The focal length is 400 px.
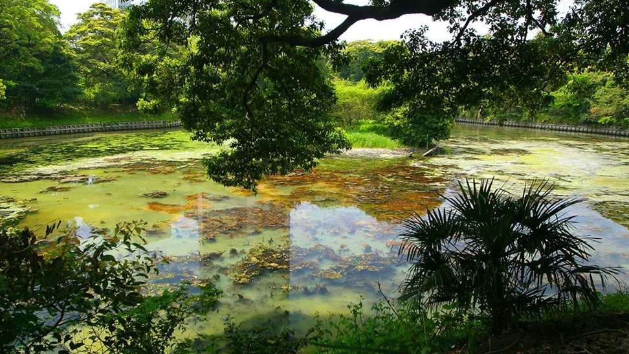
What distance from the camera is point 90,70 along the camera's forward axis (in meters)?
29.5

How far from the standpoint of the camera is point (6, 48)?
25.0m

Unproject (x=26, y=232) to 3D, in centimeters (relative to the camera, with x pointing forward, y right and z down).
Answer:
(189, -143, 28)

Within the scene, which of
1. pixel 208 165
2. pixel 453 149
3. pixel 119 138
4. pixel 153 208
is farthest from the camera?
pixel 119 138

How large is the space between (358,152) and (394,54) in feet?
41.2

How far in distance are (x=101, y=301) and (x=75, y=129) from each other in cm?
3030

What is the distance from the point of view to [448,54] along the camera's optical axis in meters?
5.59

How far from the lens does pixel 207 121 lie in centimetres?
607

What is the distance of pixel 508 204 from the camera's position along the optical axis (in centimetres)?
331

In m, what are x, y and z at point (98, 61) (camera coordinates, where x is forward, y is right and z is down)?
(30.36, -17.24, -9.24)

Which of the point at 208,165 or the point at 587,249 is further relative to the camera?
the point at 587,249

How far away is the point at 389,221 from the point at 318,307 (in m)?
3.97

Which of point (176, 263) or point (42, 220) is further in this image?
point (42, 220)

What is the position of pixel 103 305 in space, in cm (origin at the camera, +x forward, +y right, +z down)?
(524, -286, 173)

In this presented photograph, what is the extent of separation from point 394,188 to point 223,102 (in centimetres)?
678

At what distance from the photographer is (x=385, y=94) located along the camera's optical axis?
5797 millimetres

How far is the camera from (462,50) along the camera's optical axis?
5467 millimetres

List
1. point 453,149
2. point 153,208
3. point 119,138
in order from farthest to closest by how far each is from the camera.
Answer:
point 119,138
point 453,149
point 153,208

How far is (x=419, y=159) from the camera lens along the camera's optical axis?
16886 mm

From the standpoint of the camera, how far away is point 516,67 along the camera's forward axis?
547 centimetres

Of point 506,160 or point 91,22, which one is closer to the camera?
point 506,160

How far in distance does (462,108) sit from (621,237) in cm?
450

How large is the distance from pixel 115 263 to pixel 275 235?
573 centimetres
